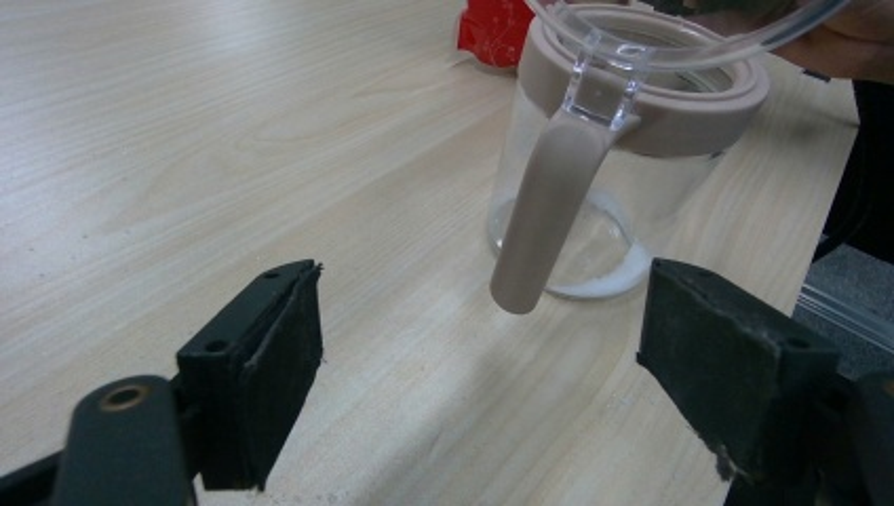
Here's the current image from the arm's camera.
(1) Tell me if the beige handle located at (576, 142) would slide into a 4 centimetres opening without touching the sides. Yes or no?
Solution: Yes.
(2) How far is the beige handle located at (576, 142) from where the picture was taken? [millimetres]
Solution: 121 millimetres.
